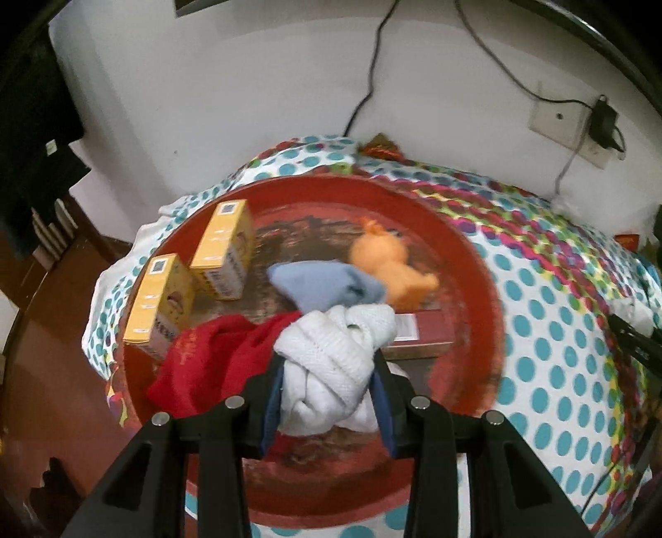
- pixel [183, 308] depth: 20.5 centimetres.
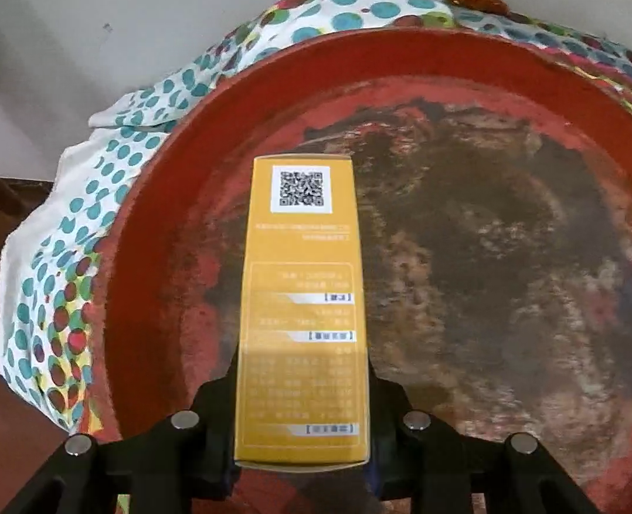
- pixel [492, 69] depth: 19.9 centimetres.
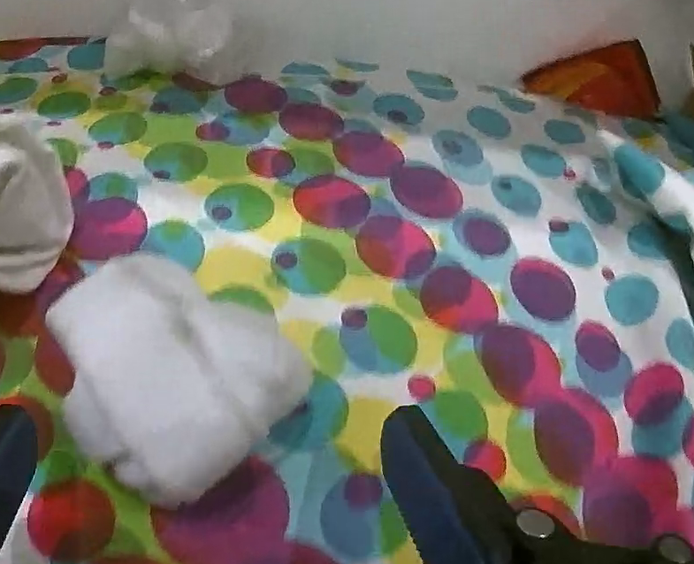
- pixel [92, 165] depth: 18.7 centimetres.
